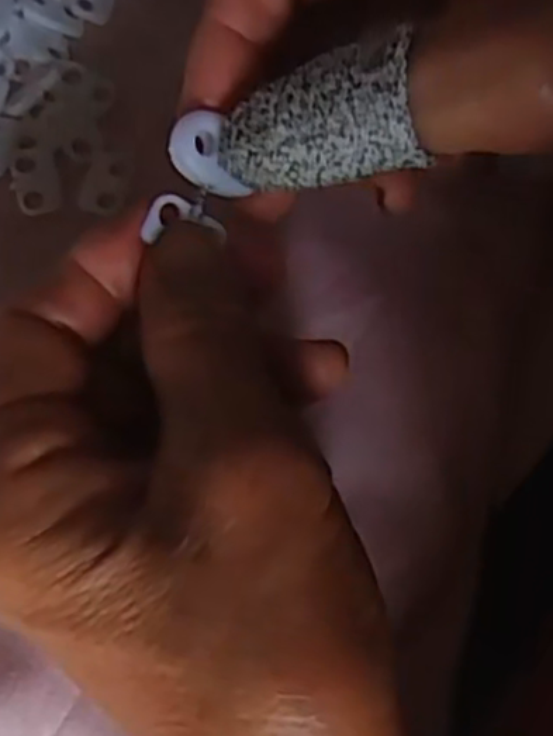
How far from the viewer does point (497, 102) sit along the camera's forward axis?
176mm

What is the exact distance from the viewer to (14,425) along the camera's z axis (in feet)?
0.54

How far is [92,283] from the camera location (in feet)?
0.62

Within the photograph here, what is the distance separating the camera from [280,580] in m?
0.15

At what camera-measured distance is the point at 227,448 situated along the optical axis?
0.513ft

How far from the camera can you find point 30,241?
24.0 cm

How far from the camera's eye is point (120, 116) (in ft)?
0.83

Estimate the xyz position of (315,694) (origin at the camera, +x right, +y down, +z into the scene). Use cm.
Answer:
(0.6, 5.2, 14.7)

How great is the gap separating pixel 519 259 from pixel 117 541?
0.459 feet

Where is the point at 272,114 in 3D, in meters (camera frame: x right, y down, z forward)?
(-0.002, -0.050, 0.188)

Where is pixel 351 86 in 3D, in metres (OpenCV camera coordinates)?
(0.013, -0.052, 0.178)

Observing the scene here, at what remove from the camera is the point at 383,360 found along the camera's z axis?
23.6 centimetres

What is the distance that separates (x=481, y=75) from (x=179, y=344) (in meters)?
0.07

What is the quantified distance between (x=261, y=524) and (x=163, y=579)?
0.75 inches

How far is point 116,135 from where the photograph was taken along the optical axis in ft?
0.82
